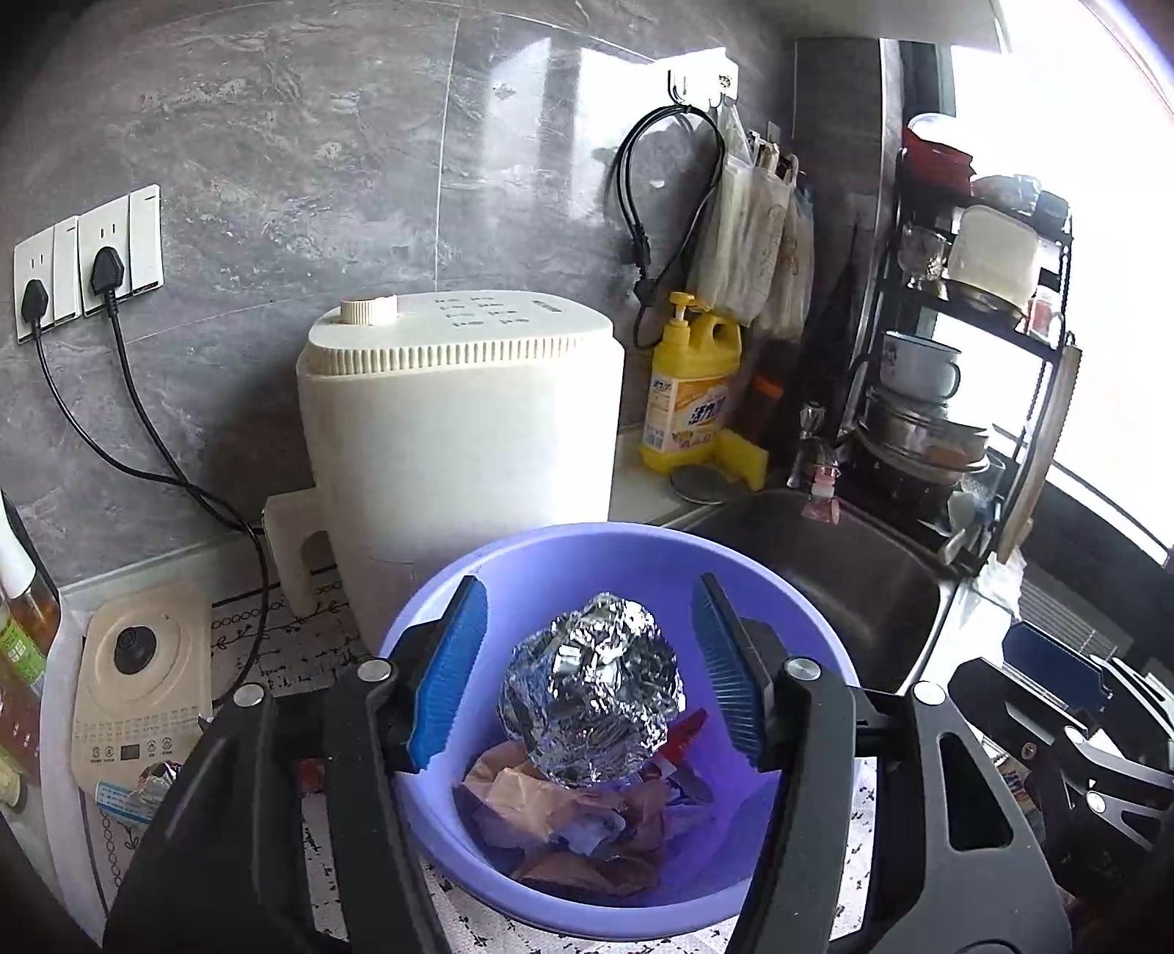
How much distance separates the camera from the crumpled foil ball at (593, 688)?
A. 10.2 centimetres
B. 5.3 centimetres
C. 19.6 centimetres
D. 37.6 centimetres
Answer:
A
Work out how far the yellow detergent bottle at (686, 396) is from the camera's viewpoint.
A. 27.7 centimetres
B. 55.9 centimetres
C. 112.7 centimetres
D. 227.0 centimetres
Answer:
B
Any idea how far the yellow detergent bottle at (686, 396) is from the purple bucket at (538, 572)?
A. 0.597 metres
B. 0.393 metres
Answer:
B
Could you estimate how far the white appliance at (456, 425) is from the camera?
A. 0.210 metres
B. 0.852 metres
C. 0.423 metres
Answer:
A
